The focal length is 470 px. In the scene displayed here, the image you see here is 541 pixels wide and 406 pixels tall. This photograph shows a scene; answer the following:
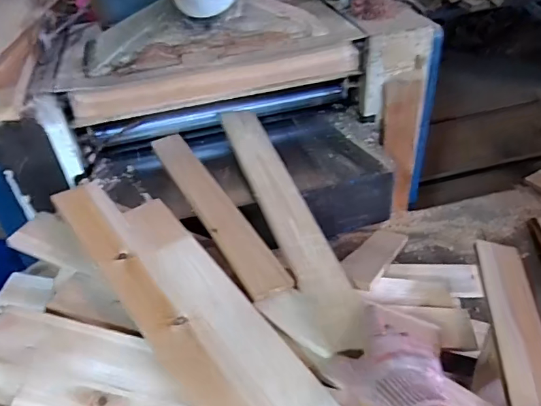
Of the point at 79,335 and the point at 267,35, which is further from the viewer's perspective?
the point at 267,35

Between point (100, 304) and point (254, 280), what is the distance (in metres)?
0.201

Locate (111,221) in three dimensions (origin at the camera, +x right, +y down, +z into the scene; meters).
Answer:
(-0.228, 0.026, 0.667)

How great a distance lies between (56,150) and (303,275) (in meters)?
0.480

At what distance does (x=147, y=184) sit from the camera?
0.833 meters

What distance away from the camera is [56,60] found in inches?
33.21

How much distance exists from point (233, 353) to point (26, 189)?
1.711ft

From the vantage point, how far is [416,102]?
36.46 inches

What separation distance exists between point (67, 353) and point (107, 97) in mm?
450

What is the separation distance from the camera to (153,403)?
53.0 centimetres

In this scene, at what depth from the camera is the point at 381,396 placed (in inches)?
18.49

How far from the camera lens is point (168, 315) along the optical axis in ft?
1.913

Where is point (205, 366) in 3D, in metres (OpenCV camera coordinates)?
(-0.076, 0.191, 0.544)

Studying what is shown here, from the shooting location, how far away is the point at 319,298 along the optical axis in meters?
0.623

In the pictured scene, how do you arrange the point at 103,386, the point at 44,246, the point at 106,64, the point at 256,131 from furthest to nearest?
the point at 256,131
the point at 106,64
the point at 44,246
the point at 103,386

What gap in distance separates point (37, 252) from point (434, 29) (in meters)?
0.770

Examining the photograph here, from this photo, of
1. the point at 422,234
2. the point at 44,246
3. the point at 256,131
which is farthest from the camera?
the point at 422,234

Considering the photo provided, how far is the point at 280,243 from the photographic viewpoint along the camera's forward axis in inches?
27.39

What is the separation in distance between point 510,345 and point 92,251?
1.902 feet

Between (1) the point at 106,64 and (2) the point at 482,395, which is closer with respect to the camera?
(2) the point at 482,395

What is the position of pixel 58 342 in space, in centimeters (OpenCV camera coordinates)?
(-24.8, 16.3, 54.4)

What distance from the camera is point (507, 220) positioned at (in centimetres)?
107.2

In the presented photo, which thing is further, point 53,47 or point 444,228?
point 444,228
